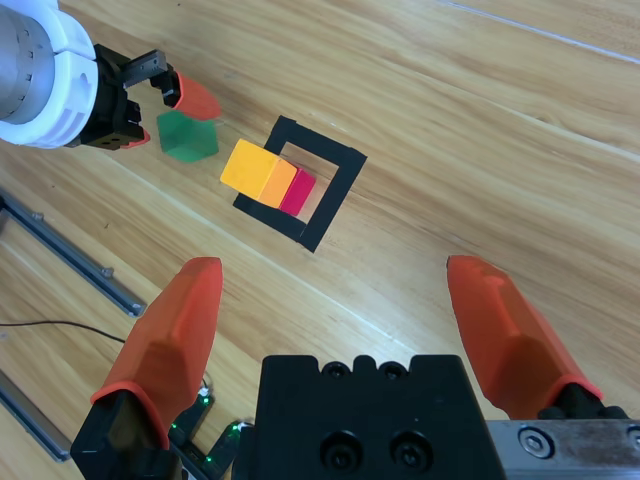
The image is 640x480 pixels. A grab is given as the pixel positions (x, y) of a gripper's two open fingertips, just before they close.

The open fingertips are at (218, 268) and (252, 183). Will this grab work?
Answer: No

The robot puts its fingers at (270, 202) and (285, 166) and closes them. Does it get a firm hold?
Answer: No

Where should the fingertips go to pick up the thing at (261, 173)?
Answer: [[251, 223], [287, 136]]

